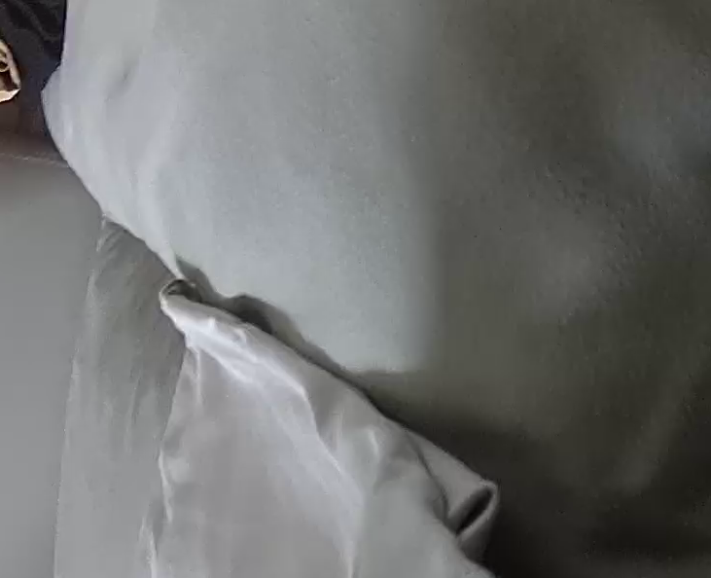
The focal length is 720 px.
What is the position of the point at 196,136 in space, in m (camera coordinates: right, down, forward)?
(-0.049, -0.049, 0.222)

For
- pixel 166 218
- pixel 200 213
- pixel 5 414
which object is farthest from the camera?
pixel 5 414

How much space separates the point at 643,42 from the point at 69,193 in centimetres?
54.7

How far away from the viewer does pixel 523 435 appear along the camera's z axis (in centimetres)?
11.9

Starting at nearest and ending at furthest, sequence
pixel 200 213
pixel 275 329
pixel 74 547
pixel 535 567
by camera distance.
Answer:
pixel 535 567 → pixel 275 329 → pixel 200 213 → pixel 74 547

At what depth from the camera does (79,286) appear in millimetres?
569

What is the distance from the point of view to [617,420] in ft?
0.338

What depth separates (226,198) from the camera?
0.688 feet

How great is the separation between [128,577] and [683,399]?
0.353m

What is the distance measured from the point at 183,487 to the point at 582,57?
23.0cm

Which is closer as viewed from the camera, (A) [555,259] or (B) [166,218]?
(A) [555,259]

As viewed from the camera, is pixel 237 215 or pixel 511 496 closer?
pixel 511 496

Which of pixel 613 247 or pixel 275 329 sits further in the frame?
pixel 275 329

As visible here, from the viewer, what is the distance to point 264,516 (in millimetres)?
205

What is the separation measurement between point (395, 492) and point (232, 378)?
0.447 feet

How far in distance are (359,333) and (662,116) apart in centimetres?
8.7

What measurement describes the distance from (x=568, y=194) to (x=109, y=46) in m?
0.280

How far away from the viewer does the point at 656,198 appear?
3.45 inches

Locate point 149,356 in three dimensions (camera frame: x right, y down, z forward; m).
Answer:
(-0.116, 0.035, 0.396)

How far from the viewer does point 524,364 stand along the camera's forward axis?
4.49 inches

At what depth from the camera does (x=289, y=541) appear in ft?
0.589

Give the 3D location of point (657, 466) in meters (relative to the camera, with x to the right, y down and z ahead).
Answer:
(0.046, 0.025, 0.100)

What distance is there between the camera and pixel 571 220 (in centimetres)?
10.0
